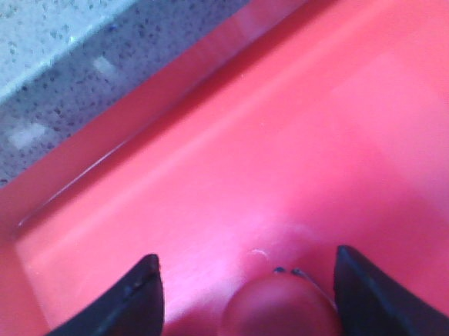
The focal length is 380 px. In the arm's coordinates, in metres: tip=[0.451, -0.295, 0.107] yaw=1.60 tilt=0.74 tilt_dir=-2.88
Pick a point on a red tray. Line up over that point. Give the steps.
Red tray: pixel (323, 153)
Where the gripper would land: (253, 279)
Error right in the image ~ 0.025 m
Error up in the image ~ 0.070 m
Image right, in the arm's axes = (cos(yaw), sin(yaw)) = (cos(1.60), sin(1.60)) = (-0.029, 1.000)
Image up, in the arm's axes = (-sin(yaw), cos(yaw)) = (-1.000, -0.029)
Move = error right * image right + error up * image up = 0.025 * (-0.029, 1.000) + 0.070 * (-1.000, -0.029) = (-0.071, 0.023) m
Target = tip + move = (0.451, -0.295) + (-0.071, 0.023) = (0.380, -0.272) m
Length of the move = sqrt((-0.071)**2 + 0.023**2) = 0.075 m
Lined up before moving (within 0.02 m)? 0.075 >= 0.02, so no
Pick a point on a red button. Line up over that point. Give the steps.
Red button: pixel (282, 324)
Where the gripper would land: (253, 279)
Error right in the image ~ 0.010 m
Error up in the image ~ -0.012 m
Image right, in the arm's axes = (cos(yaw), sin(yaw)) = (cos(1.60), sin(1.60)) = (-0.029, 1.000)
Image up, in the arm's axes = (-sin(yaw), cos(yaw)) = (-1.000, -0.029)
Move = error right * image right + error up * image up = 0.010 * (-0.029, 1.000) + (-0.012) * (-1.000, -0.029) = (0.012, 0.010) m
Target = tip + move = (0.451, -0.295) + (0.012, 0.010) = (0.463, -0.285) m
Length of the move = sqrt(0.012**2 + 0.010**2) = 0.016 m
Lined up before moving (within 0.02 m)? 0.016 < 0.02, so yes
